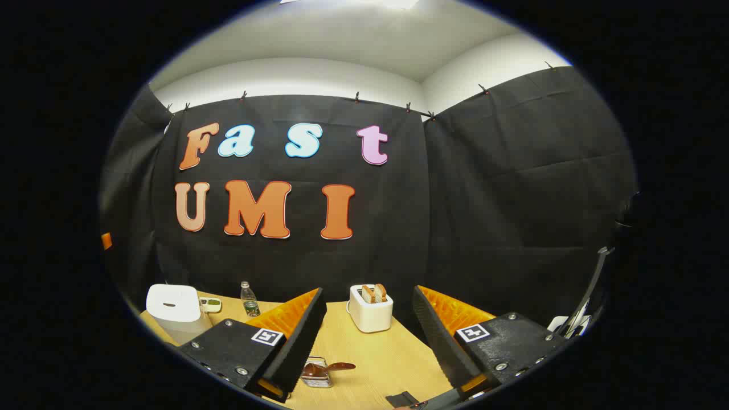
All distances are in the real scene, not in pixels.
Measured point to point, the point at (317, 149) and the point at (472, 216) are 34.4 in apart.
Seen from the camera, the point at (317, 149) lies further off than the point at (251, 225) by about 5.4 in.
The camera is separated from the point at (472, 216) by 30.3 in.
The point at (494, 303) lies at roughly 21.4 in from the camera.
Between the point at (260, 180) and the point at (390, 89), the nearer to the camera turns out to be the point at (260, 180).
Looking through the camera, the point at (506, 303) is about 19.4 in away.
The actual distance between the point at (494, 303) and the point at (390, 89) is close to 77.0 in.
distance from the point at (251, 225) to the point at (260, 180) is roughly 9.9 in
